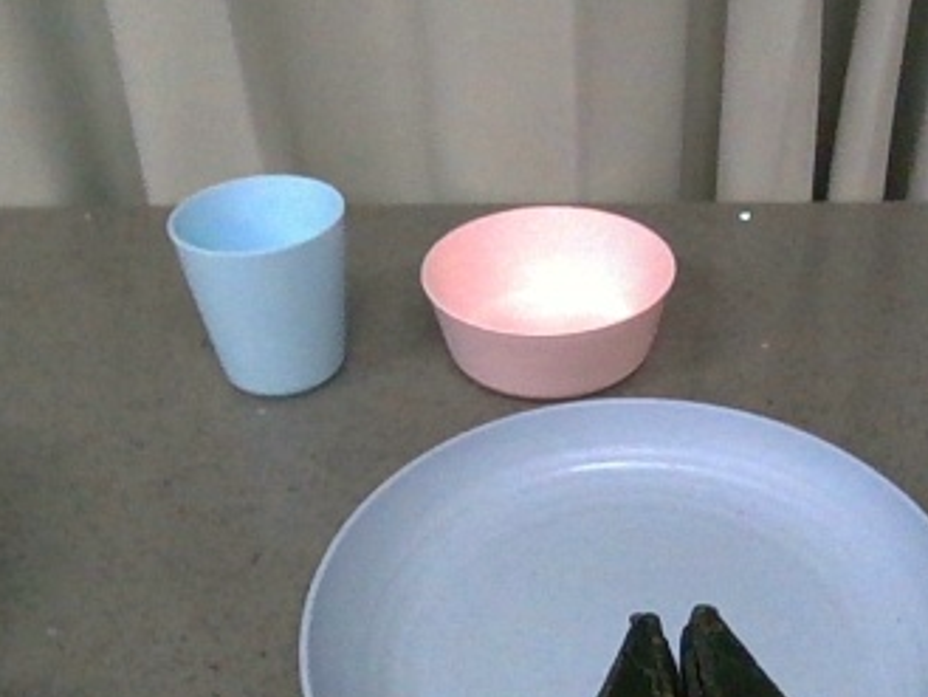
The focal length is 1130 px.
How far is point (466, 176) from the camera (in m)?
0.686
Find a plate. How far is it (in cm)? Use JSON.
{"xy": [478, 588], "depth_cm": 40.6}
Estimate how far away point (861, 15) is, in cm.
62.1
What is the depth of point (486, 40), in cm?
62.7
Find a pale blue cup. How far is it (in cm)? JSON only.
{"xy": [263, 283], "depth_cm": 47.3}
